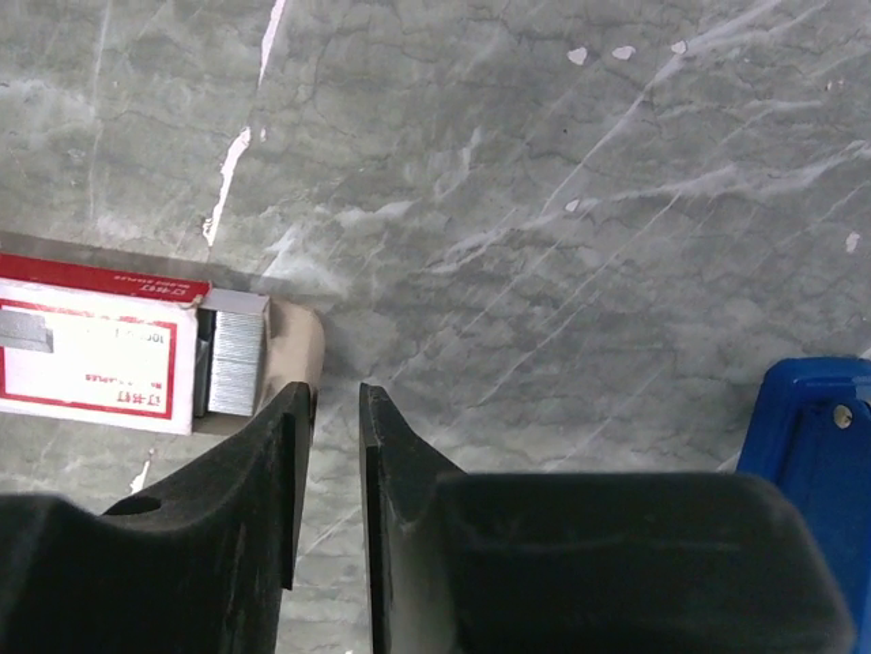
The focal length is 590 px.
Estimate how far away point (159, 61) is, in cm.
13.6
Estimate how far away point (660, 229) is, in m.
0.155
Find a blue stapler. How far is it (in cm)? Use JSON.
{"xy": [832, 446], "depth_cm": 15.6}
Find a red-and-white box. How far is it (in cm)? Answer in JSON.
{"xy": [42, 337], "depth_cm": 14.2}
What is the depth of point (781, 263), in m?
0.160
